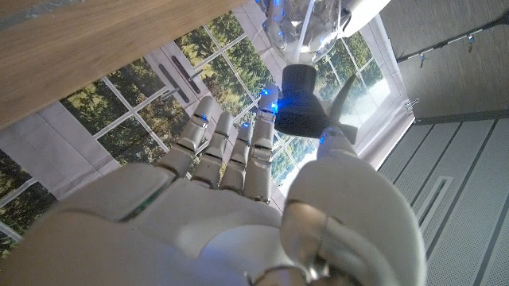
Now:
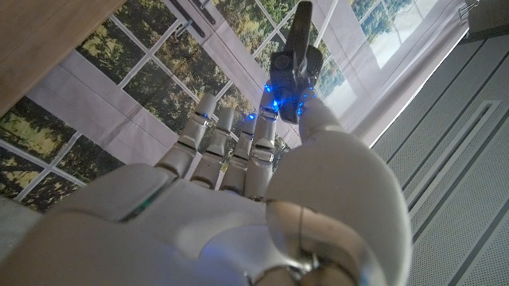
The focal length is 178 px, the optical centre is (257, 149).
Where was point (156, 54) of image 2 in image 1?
[139, 112]
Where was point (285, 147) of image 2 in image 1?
hidden
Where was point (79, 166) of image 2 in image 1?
[22, 216]
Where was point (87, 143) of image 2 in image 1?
[40, 191]
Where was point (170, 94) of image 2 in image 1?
[145, 149]
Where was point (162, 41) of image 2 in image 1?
[147, 102]
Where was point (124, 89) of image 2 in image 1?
[98, 140]
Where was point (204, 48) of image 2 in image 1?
[187, 111]
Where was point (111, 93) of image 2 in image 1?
[84, 142]
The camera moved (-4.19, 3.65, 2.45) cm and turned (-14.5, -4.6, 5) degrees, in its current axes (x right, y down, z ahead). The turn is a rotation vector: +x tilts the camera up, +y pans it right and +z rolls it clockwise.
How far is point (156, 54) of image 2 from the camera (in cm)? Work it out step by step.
In image 1: (139, 112)
Lens distortion: small, but non-square pixels can throw off triangulation
Depth by eye: about 48.1 cm
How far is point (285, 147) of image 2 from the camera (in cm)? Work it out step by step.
In image 1: hidden, so can't triangulate
Depth by eye: about 67.6 cm
